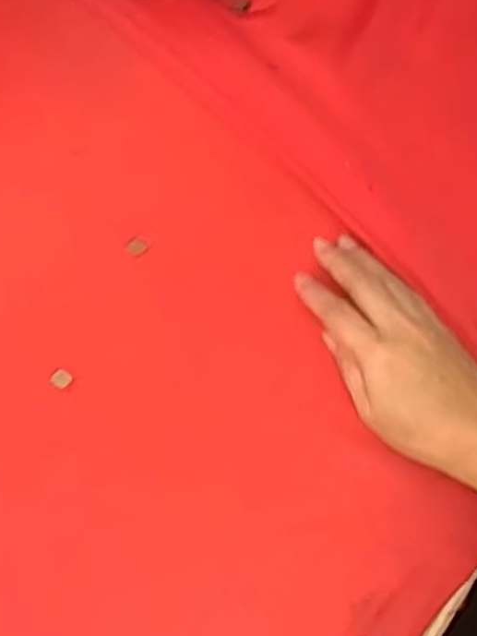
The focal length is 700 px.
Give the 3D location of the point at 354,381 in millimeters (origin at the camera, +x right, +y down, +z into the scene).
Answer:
(68, 37, 420)

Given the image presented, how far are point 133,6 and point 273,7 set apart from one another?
109 millimetres

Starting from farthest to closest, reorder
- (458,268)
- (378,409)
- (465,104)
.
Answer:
1. (465,104)
2. (458,268)
3. (378,409)

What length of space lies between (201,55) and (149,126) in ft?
0.22

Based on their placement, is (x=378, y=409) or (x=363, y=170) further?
(x=363, y=170)

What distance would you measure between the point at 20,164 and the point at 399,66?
0.29m

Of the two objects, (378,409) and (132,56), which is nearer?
(378,409)

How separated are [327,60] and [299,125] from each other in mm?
68

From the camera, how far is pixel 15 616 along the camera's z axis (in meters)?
0.47

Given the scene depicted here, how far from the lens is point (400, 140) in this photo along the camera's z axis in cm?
50.4

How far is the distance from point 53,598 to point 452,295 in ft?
1.12

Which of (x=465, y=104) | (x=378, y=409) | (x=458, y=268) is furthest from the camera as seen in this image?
(x=465, y=104)

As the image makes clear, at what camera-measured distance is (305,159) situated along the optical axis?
1.590ft

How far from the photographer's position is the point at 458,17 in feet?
1.81

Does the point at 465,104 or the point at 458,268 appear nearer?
the point at 458,268

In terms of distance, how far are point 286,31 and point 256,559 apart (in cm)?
39.9

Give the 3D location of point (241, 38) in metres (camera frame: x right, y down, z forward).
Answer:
(0.002, -0.213, 0.522)

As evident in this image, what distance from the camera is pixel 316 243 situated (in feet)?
1.50

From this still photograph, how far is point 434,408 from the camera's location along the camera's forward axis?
1.292 feet

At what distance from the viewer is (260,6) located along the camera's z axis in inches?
21.15

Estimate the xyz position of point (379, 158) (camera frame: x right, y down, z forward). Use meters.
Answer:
(0.099, -0.113, 0.492)

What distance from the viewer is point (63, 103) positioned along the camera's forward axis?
50.5 centimetres

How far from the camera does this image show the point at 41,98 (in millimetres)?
505
